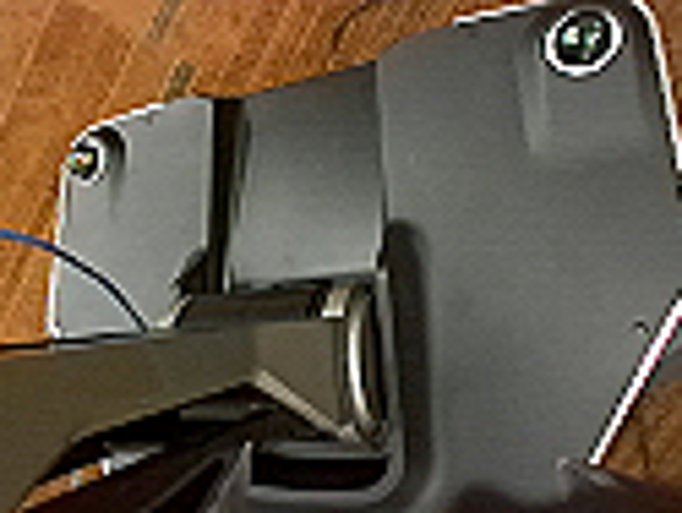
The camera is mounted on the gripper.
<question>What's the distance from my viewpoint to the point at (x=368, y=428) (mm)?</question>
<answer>Looks like 369 millimetres.</answer>
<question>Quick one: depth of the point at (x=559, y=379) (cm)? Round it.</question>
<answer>The depth is 38 centimetres.</answer>
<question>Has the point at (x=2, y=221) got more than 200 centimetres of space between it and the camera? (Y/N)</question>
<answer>N</answer>
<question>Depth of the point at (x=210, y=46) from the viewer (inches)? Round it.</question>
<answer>I'd estimate 34 inches.</answer>
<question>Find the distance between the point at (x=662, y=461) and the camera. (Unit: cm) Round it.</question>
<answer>It's roughly 59 centimetres from the lens.</answer>
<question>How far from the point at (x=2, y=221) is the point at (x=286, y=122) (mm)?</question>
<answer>It comes to 801 millimetres.</answer>
